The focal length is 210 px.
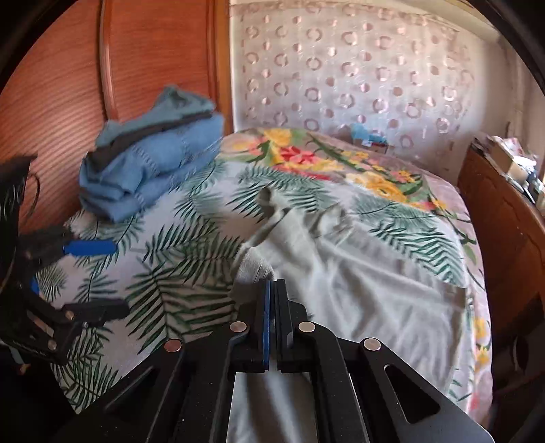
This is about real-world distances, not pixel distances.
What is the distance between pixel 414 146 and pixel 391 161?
72.0 centimetres

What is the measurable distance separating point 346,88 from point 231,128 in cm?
131.7

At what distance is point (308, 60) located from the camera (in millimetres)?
1400

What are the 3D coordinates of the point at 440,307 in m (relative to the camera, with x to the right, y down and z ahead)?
(0.198, 0.086, 0.176)

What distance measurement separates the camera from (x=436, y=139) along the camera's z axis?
130.3 centimetres

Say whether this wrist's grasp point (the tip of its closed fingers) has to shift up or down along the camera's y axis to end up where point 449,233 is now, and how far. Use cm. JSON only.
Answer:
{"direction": "up", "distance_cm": 3.6}

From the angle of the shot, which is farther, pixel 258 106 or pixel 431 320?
pixel 258 106

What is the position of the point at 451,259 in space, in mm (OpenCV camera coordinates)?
(273, 39, 231)

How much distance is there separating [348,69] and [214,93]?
120.0cm

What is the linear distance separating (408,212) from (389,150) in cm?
168.3

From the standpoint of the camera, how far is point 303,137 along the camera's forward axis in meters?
1.204

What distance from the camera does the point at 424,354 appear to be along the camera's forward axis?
0.461 feet

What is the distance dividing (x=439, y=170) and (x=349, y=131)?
96.5 centimetres

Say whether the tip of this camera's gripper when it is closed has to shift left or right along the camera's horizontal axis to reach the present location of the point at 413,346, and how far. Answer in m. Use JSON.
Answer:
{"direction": "right", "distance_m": 0.139}

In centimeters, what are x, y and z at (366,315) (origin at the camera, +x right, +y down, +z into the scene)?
(9.3, 8.0, 18.0)

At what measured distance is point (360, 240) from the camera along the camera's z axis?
25.8 cm

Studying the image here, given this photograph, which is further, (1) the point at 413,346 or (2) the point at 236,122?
(2) the point at 236,122

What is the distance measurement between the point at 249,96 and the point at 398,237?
2.182 metres

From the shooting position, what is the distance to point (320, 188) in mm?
366

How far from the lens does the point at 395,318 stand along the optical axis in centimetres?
17.4

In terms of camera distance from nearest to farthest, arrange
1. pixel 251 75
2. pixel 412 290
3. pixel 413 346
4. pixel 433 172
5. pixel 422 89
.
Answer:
pixel 413 346 → pixel 412 290 → pixel 422 89 → pixel 433 172 → pixel 251 75

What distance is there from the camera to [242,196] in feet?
1.108

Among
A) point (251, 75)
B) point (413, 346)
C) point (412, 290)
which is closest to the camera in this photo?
point (413, 346)

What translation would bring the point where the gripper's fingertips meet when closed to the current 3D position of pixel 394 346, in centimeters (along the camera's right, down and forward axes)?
(11.6, 7.0, 2.5)

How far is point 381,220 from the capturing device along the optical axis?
29.7 cm

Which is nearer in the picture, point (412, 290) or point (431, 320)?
point (431, 320)

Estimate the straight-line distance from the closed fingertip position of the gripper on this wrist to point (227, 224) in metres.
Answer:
0.175
